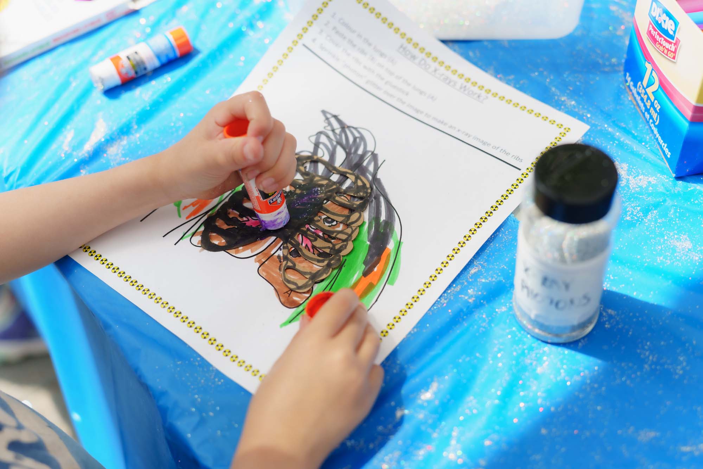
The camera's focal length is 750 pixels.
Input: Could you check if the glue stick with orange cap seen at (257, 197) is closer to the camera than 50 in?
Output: Yes.
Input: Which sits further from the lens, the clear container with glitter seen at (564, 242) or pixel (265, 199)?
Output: pixel (265, 199)
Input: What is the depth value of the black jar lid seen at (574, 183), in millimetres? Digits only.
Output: 379
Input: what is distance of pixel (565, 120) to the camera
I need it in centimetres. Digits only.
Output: 56.7
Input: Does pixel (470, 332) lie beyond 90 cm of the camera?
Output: No.
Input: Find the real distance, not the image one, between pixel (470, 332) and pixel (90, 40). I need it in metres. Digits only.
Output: 0.449
